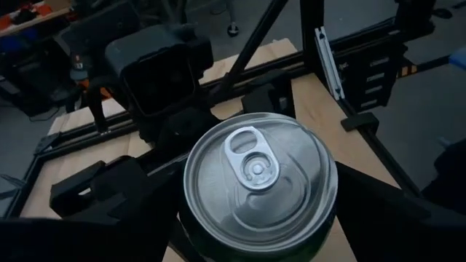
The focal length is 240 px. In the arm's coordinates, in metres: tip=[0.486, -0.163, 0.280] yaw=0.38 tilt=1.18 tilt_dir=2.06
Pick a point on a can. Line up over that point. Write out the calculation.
Can: at (261, 177)
Going straight down, the gripper lands at: (256, 174)
Error right in the picture ≈ 0.004 m
Error up in the picture ≈ -0.016 m
Picture right, in the arm's axes = (cos(yaw), sin(yaw)) = (cos(0.38), sin(0.38)) = (0.929, 0.371)
Picture up, in the arm's axes = (-sin(yaw), cos(yaw)) = (-0.371, 0.929)
Move = error right · picture right + error up · picture up = 0.004 · (0.929, 0.371) + (-0.016) · (-0.371, 0.929) = (0.010, -0.013) m
New position = tip + move = (0.486, -0.163) + (0.010, -0.013) = (0.496, -0.176) m
Distance to move = √(0.010² + (-0.013)²) = 0.016 m
Lined up before moving (within 0.02 m)? 0.016 < 0.02, so yes
